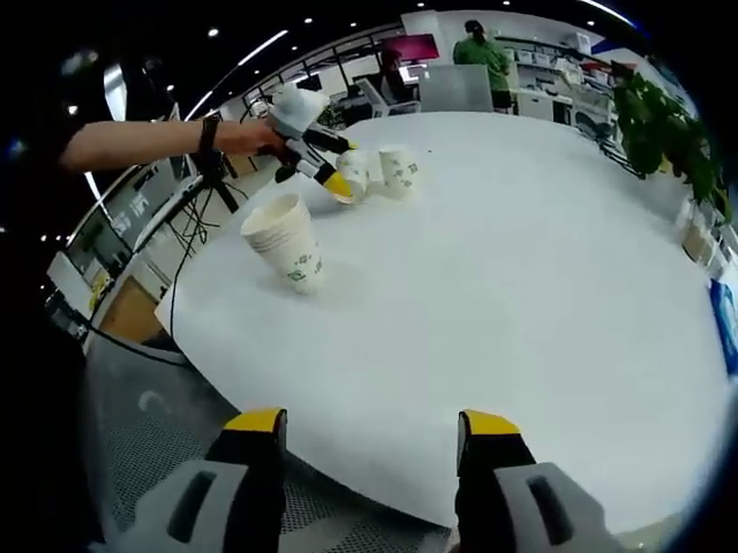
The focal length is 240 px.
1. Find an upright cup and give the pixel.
(398,173)
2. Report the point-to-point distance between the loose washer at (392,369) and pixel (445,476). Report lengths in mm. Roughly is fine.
loose washer not visible
